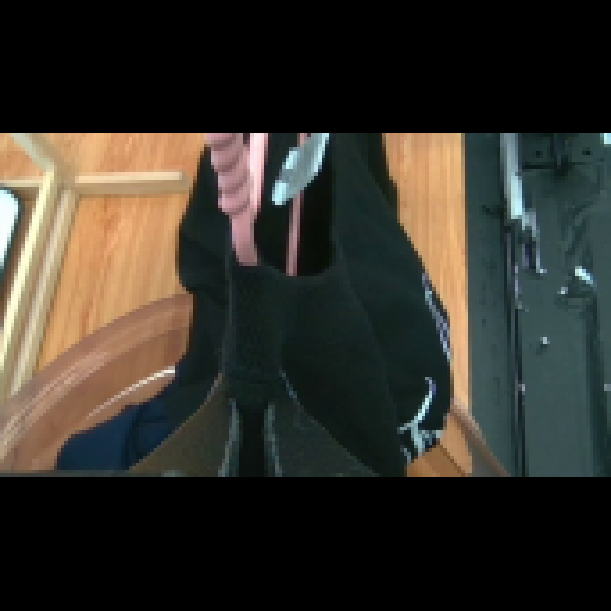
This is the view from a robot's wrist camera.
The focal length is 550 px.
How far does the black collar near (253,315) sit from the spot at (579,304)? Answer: 16.7 in
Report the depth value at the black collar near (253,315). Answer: 4.8 in
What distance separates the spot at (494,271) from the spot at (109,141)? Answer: 17.5 in
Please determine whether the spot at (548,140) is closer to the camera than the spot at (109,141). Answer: Yes
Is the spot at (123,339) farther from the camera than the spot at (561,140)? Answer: No
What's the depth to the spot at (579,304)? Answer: 18.7 in
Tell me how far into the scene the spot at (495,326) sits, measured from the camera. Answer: 19.4 in
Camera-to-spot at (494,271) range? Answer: 20.2 in
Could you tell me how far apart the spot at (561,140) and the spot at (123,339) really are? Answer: 16.9 in
